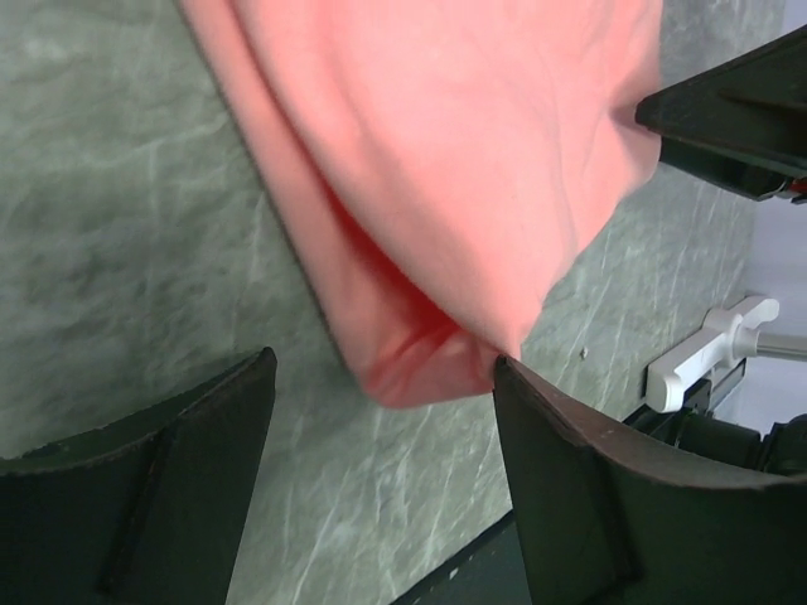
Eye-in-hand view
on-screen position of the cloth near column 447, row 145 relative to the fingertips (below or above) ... Above
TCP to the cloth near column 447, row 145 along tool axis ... 2.0 inches
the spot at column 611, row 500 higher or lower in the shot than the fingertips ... Lower
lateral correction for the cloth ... Right
